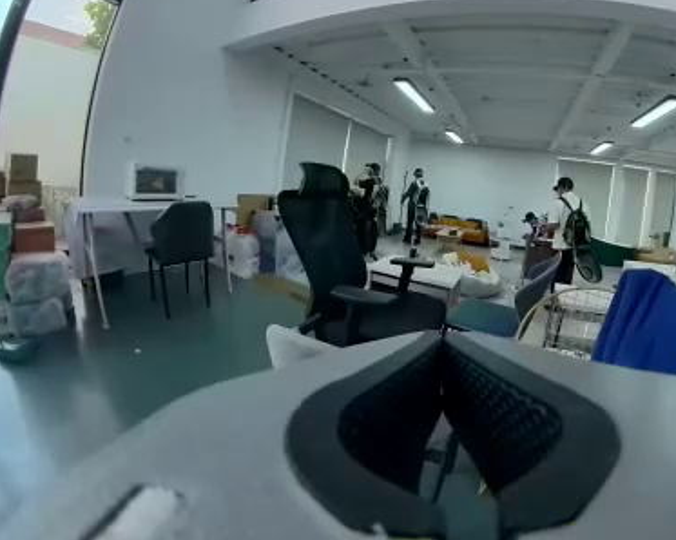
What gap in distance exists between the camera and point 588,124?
8.922 ft

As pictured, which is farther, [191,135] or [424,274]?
[191,135]

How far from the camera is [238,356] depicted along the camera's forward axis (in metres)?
1.73

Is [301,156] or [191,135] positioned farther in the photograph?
[301,156]

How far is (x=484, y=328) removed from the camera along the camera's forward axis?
1145 mm

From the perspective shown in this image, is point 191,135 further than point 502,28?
Yes

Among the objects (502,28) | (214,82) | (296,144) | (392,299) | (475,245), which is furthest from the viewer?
(475,245)

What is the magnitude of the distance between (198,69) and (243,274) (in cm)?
214.7

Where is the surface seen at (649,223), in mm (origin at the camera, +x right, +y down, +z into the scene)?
(5355, -470, 2767)

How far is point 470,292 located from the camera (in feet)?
10.36

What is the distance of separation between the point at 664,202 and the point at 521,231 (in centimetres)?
289.8

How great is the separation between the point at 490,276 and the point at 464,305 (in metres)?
2.29

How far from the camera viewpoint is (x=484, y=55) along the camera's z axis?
192.6 centimetres

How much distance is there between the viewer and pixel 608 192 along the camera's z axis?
10.246 ft

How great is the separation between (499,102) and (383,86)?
1.84 meters

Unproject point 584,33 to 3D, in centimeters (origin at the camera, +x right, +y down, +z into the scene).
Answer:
(184.1, -184.7, 103.1)

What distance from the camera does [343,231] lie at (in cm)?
141.3

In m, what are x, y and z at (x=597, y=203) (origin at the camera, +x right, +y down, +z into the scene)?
(4.480, -0.957, 3.298)

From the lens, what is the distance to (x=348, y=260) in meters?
1.40

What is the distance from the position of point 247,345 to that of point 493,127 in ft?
15.33

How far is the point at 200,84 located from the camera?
8.196ft

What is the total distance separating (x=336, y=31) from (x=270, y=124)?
1.50m

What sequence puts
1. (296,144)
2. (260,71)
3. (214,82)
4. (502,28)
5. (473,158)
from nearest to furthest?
(502,28), (214,82), (260,71), (296,144), (473,158)
